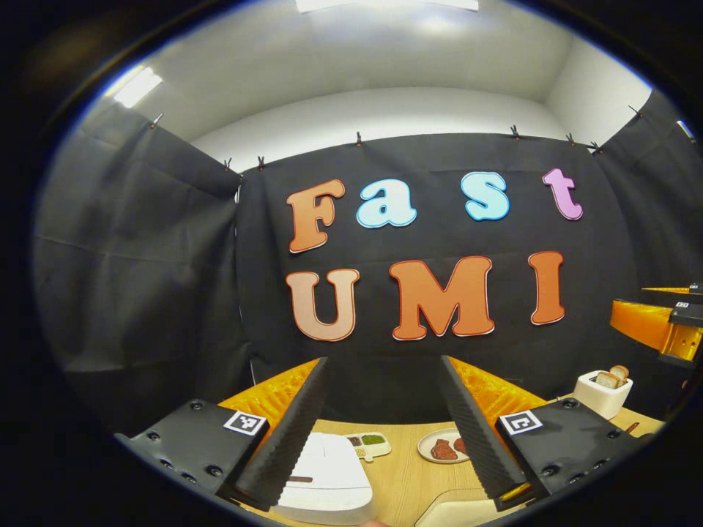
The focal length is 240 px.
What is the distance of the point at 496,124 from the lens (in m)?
0.885

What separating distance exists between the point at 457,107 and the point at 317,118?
0.898 m

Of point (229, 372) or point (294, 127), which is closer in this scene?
point (229, 372)

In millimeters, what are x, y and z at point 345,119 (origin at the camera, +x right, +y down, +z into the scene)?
(-71, -1018, 1212)

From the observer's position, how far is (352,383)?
31.47 inches

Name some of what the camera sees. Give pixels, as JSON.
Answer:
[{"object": "white rice cooker", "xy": [328, 475]}]

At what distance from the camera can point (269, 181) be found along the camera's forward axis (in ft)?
3.836

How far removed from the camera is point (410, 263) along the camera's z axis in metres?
0.801

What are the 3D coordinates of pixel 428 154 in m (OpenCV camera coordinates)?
(0.317, -0.541, 0.879)

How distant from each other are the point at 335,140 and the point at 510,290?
1221 mm

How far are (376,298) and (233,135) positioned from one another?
1954mm

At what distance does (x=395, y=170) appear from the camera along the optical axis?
0.916m

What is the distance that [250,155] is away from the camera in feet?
4.510

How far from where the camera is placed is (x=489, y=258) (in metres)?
0.706

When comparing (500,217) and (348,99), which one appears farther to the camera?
(348,99)

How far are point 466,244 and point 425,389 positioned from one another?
61.4 cm

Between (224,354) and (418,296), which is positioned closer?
(418,296)

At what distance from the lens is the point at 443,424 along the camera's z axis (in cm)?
60.3
